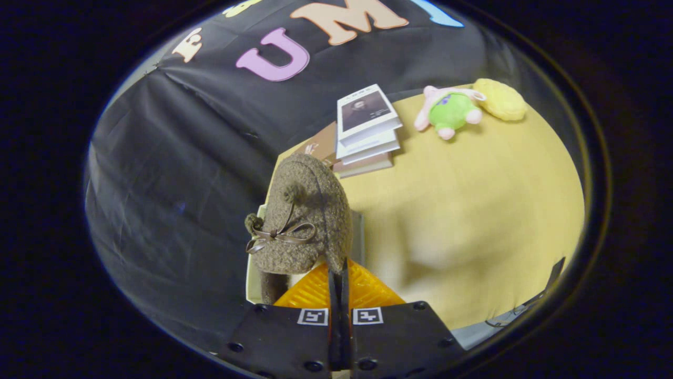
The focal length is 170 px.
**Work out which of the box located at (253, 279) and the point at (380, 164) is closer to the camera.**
The box located at (253, 279)

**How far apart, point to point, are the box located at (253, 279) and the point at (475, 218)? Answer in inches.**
~19.4 in

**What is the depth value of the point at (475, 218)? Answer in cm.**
~26.6 cm

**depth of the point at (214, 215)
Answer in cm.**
~62.1 cm

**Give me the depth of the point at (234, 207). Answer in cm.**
~71.7 cm

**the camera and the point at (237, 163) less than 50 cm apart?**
No

